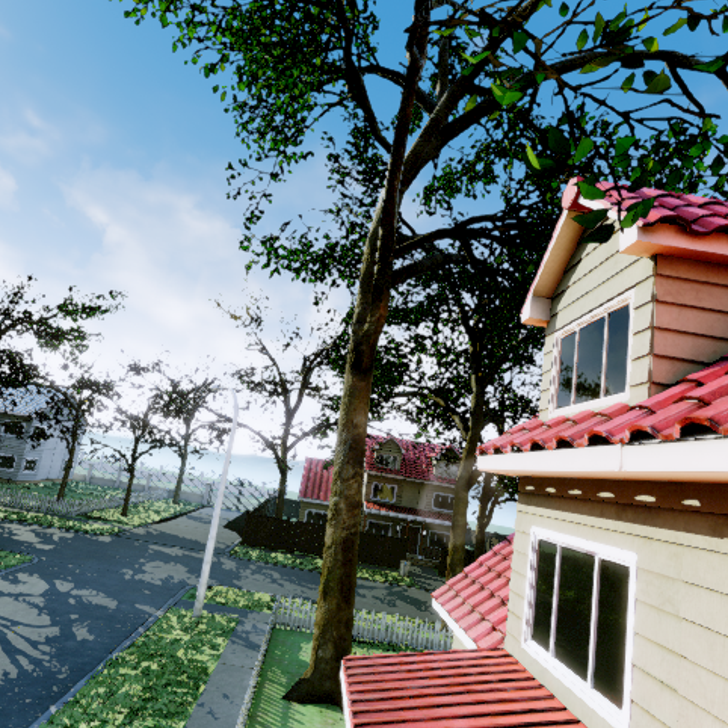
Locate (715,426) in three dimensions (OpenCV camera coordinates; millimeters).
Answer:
(1993, 369, 2921)

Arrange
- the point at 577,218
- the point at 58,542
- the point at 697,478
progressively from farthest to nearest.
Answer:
the point at 58,542 > the point at 577,218 > the point at 697,478

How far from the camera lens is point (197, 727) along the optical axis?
988cm

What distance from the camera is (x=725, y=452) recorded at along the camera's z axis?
2.86 meters

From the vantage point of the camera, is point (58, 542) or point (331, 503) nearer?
point (331, 503)

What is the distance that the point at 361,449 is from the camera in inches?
560

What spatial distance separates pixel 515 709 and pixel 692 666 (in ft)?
6.36

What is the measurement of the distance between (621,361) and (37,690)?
13.6 metres

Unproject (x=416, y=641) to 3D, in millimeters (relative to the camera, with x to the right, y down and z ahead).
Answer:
(1947, 10757, 18453)

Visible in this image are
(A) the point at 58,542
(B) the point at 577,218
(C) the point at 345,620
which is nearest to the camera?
(B) the point at 577,218

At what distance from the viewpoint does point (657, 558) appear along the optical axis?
12.8 feet

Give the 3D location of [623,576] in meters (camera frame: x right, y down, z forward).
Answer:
(2.24, 1.86, 4.33)

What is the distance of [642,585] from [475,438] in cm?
1814

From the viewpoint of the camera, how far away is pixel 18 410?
41586 mm

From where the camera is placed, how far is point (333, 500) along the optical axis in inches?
542

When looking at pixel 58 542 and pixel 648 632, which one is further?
pixel 58 542

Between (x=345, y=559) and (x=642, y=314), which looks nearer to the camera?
(x=642, y=314)

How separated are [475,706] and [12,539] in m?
26.8

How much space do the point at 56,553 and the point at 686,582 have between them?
26.2 meters

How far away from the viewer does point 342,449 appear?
1417 cm

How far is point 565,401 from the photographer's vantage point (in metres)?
5.91

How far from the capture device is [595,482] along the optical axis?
4.91m

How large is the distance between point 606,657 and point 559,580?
3.32 ft
